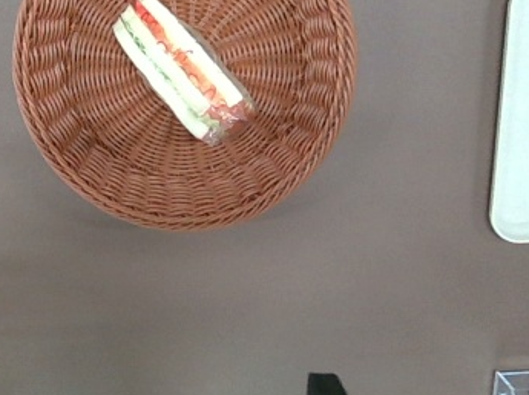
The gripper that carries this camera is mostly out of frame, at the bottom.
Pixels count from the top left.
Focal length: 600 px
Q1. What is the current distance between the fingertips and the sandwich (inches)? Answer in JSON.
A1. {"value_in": 13.3}

